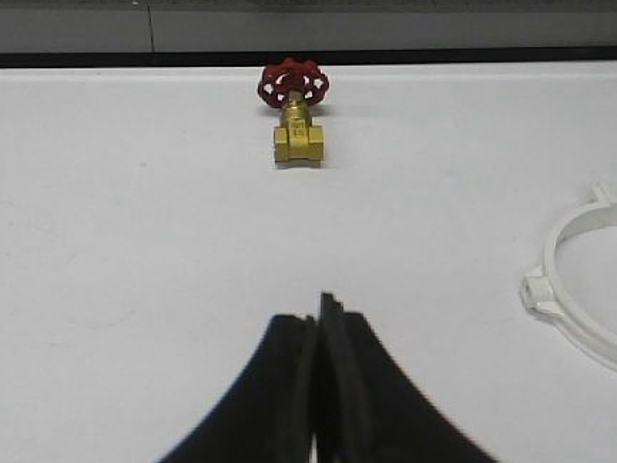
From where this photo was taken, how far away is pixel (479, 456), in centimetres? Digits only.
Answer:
7.6
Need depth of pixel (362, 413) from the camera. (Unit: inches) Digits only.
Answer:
3.4
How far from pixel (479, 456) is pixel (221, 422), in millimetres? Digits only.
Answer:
30
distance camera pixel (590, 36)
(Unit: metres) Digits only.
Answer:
0.583
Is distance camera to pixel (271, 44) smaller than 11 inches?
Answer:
no
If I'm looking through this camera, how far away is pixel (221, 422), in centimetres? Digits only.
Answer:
8.5
